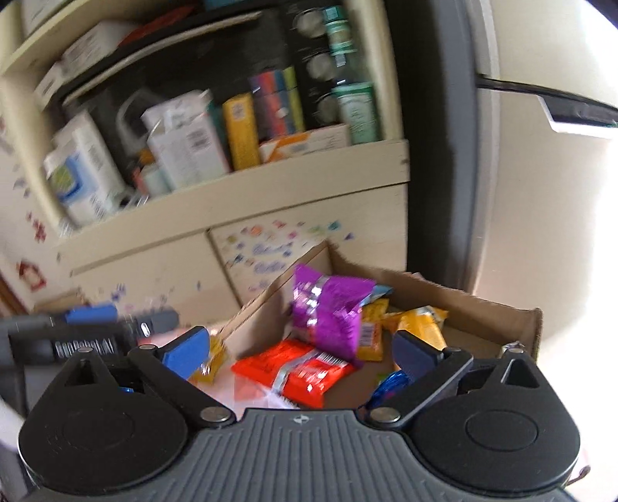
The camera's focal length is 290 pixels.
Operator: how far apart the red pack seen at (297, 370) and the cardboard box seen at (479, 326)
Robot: 0.211 metres
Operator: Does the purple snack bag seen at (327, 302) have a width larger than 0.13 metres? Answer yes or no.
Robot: no
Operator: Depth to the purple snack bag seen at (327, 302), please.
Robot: 0.288 metres
